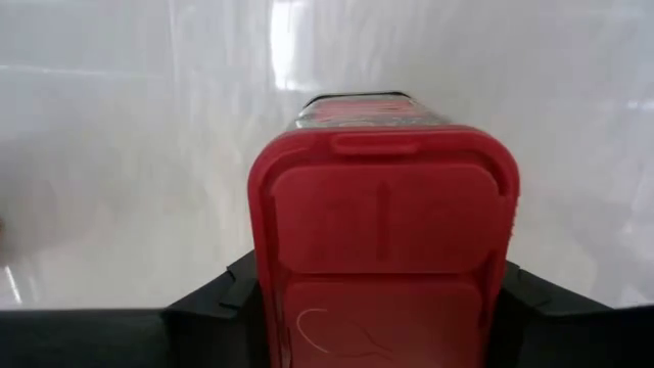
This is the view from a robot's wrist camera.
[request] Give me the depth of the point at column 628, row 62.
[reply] 157 millimetres
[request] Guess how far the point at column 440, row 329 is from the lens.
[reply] 65 millimetres
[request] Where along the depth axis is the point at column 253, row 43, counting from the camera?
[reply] 163 millimetres
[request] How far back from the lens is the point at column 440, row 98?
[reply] 167 millimetres
